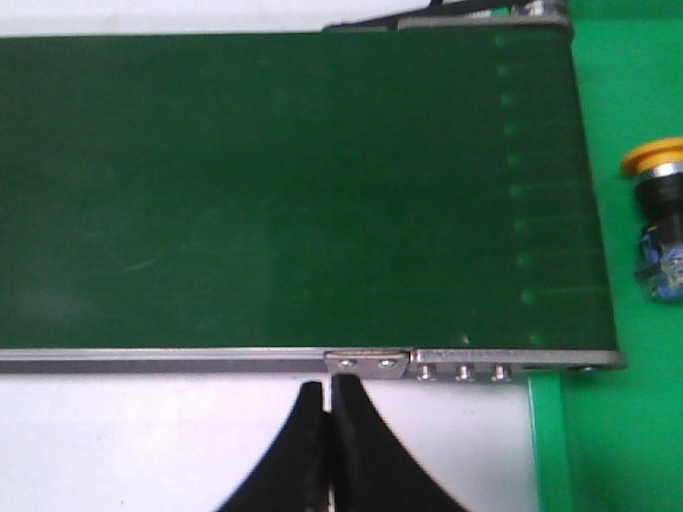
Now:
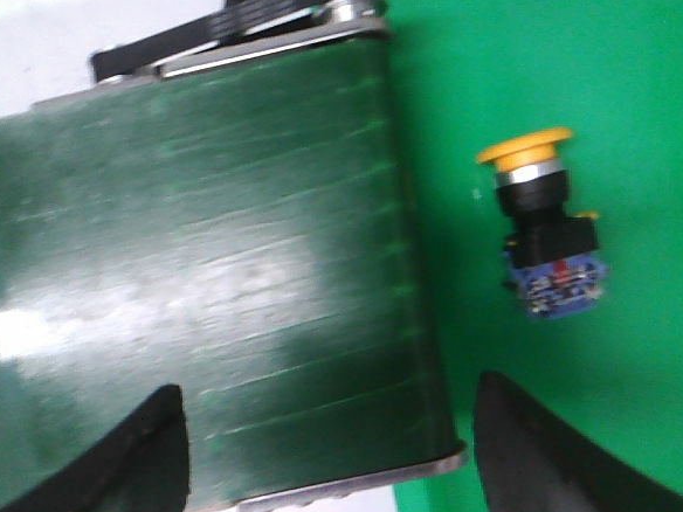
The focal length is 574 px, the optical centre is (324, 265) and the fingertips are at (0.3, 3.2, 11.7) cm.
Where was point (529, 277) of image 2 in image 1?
[671, 253]
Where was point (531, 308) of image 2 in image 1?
[672, 280]
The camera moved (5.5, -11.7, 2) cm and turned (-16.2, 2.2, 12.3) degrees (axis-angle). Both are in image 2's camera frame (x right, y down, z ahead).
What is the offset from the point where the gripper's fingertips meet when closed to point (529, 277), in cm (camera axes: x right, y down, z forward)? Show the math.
In image 1: (671, 253)
Lens distortion: small
With the camera's turn undone = (671, 253) rotated by (16.2, -2.2, -12.3) degrees = (634, 12)
Disparity in y = 12 - 277 = -265 px
Pixels from centre = 12 - 265 = -253 px
Depth = (focal length * move down - pixels from centre * move ahead) / disparity = (574 * (-11.7) - (-253) * 2) / (-265) = (-6715.8 - (-506)) / (-265) = -6209.8 / (-265) = 23.4 cm
Right of the camera = (x - centre x) * depth / focal length = (529 - 324) * 23.4 / 574 = 8.4 cm
Down from the camera = (y - centre y) * depth / focal length = (277 - 265) * 23.4 / 574 = 0.5 cm
Offset = (right, down, depth) - fingertips = (8.4, 0.5, 23.4) - (0.3, 3.2, 11.7) = (8.1, -2.7, 11.7) cm
If I closed now, would that point be between the fingertips? no
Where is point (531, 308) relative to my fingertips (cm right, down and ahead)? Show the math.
In image 1: (672, 280)
Lens distortion: small
With the camera's turn undone = (672, 280) rotated by (16.2, -2.2, -12.3) degrees = (637, 41)
Disparity in y = 41 - 308 = -267 px
Pixels from centre = 41 - 265 = -224 px
Depth = (focal length * move down - pixels from centre * move ahead) / disparity = (574 * (-11.7) - (-224) * 2) / (-267) = (-6715.8 - (-448)) / (-267) = -6267.8 / (-267) = 23.5 cm
Right of the camera = (x - centre x) * depth / focal length = (531 - 324) * 23.5 / 574 = 8.5 cm
Down from the camera = (y - centre y) * depth / focal length = (308 - 265) * 23.5 / 574 = 1.8 cm
Offset = (right, down, depth) - fingertips = (8.5, 1.8, 23.5) - (0.3, 3.2, 11.7) = (8.2, -1.4, 11.8) cm
If I closed now, would that point be between the fingertips? no
